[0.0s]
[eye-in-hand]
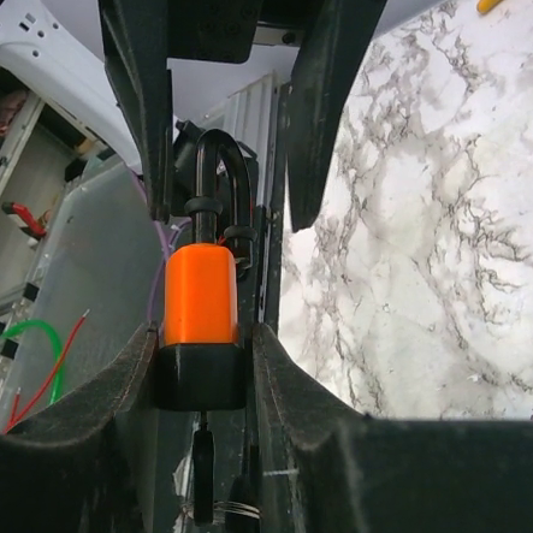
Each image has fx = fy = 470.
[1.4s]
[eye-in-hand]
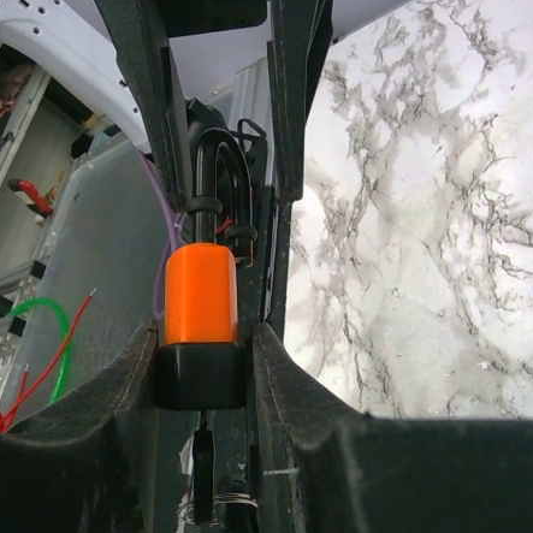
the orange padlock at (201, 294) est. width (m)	0.02
